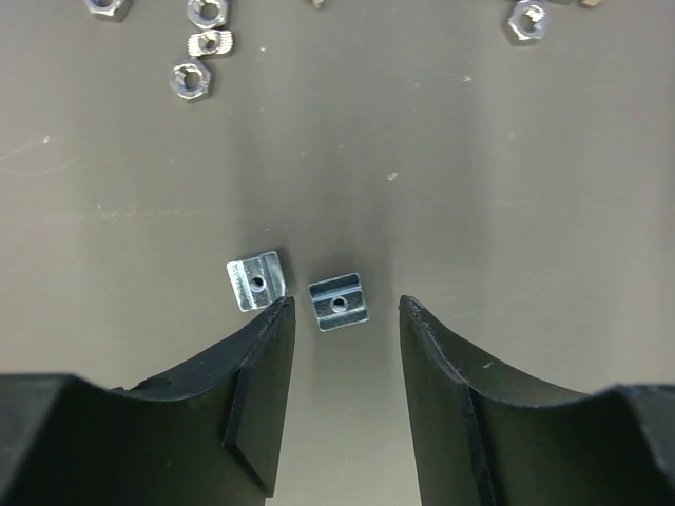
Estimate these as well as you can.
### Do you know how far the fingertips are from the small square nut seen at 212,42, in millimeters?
106 millimeters

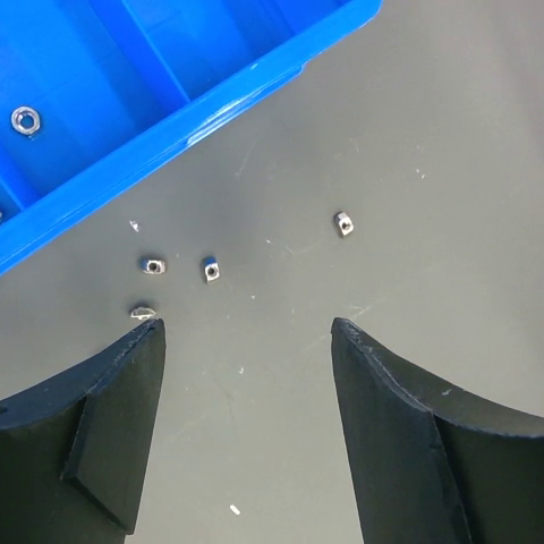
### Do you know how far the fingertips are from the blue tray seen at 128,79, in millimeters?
163 millimeters

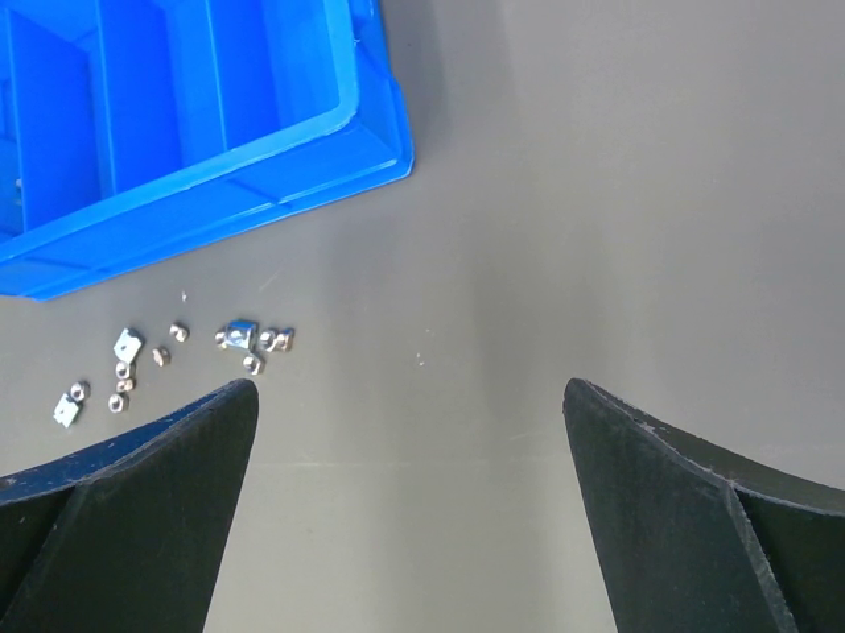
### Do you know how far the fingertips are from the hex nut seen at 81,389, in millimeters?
350 millimeters

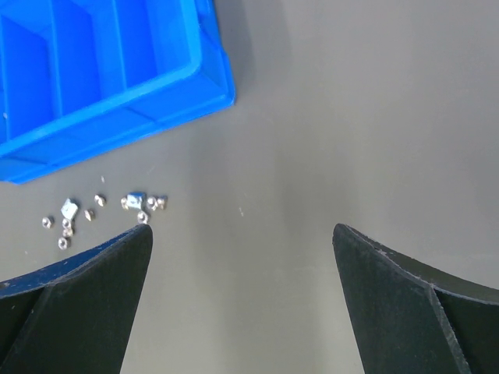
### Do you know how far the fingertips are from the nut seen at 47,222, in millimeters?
347 millimeters

